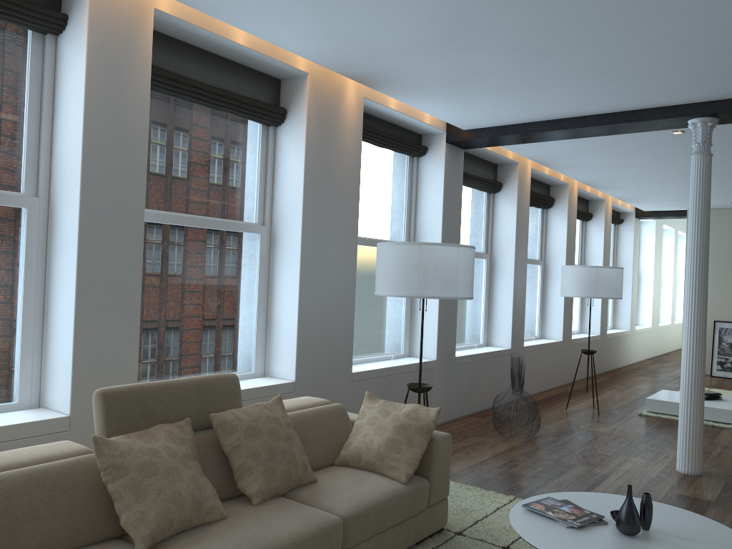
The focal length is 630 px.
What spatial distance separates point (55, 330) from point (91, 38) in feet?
5.23

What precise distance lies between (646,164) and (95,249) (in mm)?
6569

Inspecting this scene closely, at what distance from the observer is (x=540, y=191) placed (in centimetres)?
928

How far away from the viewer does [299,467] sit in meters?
3.23

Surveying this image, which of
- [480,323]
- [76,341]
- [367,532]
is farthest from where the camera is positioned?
[480,323]

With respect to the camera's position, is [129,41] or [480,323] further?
[480,323]

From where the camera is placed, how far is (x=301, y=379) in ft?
15.8

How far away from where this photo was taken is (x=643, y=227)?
552 inches

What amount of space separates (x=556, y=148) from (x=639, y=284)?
8.24 meters

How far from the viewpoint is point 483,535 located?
3667 millimetres

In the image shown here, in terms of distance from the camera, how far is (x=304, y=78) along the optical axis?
481cm

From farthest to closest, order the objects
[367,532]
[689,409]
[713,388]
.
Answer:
[713,388] → [689,409] → [367,532]

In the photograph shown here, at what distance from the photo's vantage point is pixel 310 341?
4.90 metres

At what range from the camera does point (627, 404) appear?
8103 millimetres

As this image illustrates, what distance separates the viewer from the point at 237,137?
4.73 metres

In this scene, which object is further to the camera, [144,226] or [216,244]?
[216,244]

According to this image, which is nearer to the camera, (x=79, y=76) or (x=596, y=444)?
(x=79, y=76)

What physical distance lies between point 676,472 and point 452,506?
2230 millimetres

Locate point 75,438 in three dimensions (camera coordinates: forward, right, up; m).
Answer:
(3.40, -1.56, -0.88)

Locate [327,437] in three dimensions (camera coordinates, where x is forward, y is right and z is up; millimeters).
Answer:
(3676, -222, -947)

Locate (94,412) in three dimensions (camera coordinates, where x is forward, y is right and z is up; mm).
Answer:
(2764, -1183, -603)

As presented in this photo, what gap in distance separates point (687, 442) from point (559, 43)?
11.0ft

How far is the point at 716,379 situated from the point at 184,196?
10056 millimetres
